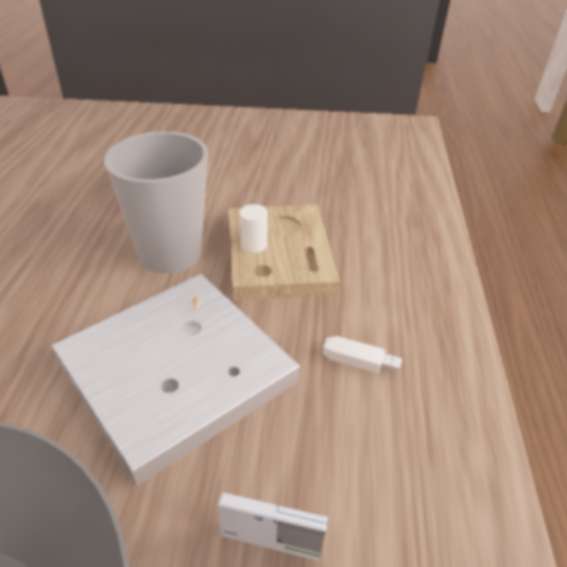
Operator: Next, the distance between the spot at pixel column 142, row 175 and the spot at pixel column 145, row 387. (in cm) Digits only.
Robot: 18.7
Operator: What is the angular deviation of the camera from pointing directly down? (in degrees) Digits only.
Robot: 48
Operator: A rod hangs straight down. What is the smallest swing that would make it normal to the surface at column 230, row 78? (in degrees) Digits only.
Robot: 90
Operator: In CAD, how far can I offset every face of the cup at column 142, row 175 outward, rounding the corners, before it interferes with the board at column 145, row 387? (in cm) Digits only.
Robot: 2.7
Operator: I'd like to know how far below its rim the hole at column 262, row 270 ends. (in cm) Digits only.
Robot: 0.7
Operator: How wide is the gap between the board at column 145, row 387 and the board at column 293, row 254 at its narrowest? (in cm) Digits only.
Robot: 1.3
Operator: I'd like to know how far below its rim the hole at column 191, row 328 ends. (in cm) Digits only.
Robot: 0.5
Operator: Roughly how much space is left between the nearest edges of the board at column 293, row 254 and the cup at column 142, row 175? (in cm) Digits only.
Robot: 2.4
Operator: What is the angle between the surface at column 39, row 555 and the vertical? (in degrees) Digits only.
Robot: 38
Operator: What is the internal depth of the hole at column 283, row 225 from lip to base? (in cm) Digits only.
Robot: 0.4
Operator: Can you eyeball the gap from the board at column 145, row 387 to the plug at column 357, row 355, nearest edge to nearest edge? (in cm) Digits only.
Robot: 2.9
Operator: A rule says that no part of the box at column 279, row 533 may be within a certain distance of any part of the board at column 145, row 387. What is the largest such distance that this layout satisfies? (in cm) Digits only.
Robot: 4.7
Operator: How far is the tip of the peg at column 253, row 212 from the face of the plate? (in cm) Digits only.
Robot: 3.2
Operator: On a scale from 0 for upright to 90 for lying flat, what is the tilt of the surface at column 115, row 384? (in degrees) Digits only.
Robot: 90
